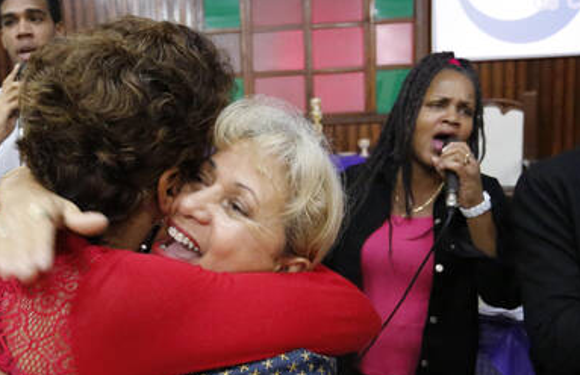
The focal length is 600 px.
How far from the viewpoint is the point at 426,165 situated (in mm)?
2036

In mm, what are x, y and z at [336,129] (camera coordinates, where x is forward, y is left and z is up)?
(7074, -500, 651)

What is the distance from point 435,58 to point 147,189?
1555mm

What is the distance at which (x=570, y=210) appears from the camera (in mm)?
1392

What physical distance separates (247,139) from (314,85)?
20.6 ft

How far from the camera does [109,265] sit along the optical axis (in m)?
0.67

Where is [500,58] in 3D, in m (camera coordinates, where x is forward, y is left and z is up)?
(7.08, -2.23, 1.38)

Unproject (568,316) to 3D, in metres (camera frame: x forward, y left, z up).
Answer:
(1.31, -0.56, -0.27)

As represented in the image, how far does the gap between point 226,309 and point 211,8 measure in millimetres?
6600

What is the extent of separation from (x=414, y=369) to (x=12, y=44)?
1.94 metres

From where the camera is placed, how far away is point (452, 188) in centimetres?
176

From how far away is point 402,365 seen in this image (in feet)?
6.04

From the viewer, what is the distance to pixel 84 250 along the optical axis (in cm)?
70

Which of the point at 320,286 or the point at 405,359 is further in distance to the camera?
the point at 405,359

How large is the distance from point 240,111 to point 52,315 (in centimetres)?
42

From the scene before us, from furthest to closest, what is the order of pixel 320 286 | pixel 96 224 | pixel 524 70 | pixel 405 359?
pixel 524 70 > pixel 405 359 > pixel 320 286 > pixel 96 224

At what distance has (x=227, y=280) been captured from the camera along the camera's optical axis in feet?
2.38

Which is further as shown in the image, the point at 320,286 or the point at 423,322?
the point at 423,322

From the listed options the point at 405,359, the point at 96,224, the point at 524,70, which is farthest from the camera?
the point at 524,70

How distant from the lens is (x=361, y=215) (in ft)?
6.43

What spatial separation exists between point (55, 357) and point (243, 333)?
0.22m

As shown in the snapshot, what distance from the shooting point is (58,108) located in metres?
0.69

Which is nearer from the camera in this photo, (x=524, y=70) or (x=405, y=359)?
(x=405, y=359)
